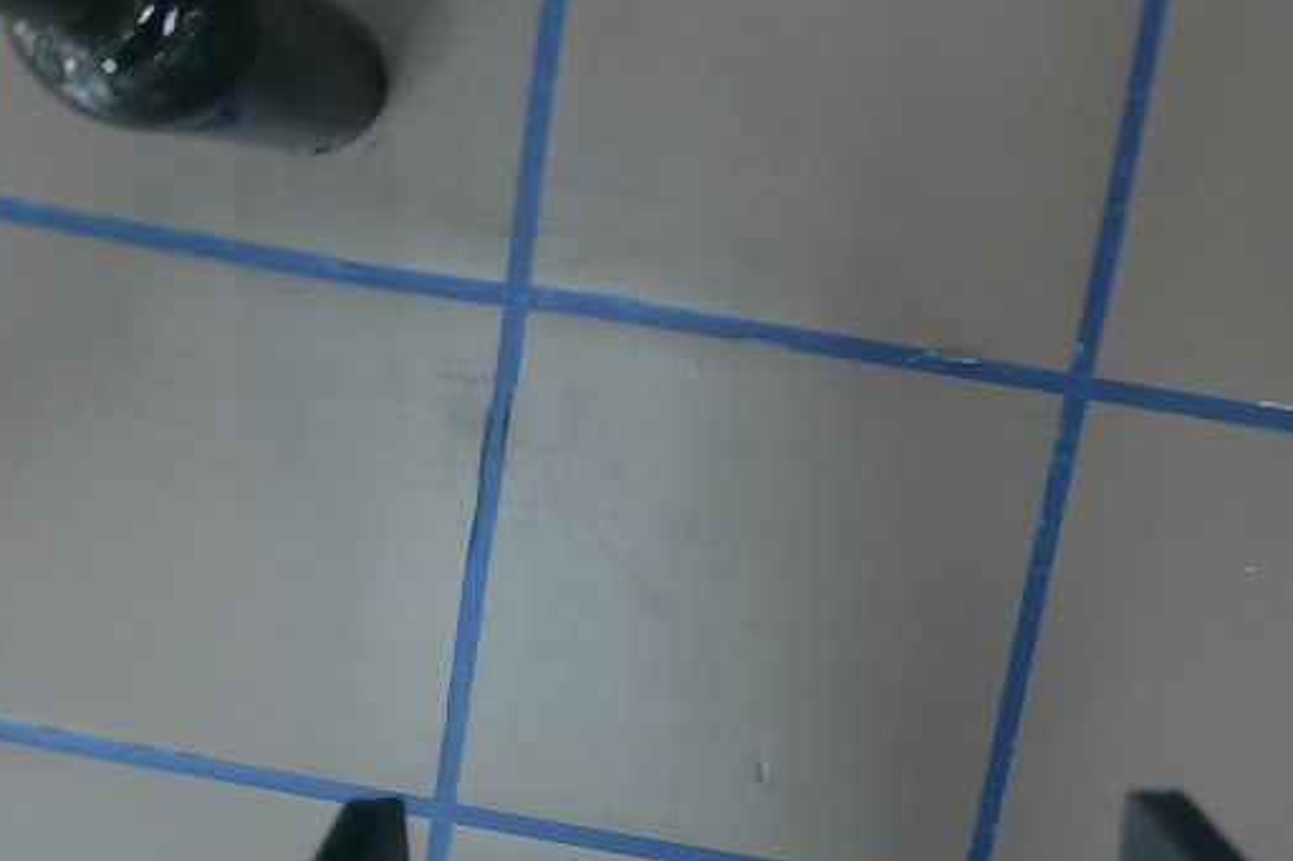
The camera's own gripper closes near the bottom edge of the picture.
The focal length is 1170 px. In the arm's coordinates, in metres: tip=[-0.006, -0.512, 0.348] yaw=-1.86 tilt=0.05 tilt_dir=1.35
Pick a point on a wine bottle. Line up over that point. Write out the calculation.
Wine bottle: pixel (145, 13)
Spot straight below the gripper: (737, 448)
Offset right in the picture ≈ -0.162 m
Offset up in the picture ≈ 0.147 m
Picture right, in the arm's axes = (cos(yaw), sin(yaw)) = (cos(-1.86), sin(-1.86)) = (-0.285, -0.958)
Picture up, in the arm's axes = (-sin(yaw), cos(yaw)) = (0.958, -0.285)
Move = offset right · picture right + offset up · picture up = -0.162 · (-0.285, -0.958) + 0.147 · (0.958, -0.285) = (0.187, 0.113) m
New position = tip + move = (-0.006, -0.512) + (0.187, 0.113) = (0.181, -0.399) m
Distance to move = √(0.187² + 0.113²) = 0.218 m
Lined up to begin with (within 0.02 m)? 0.218 ≥ 0.02, so no
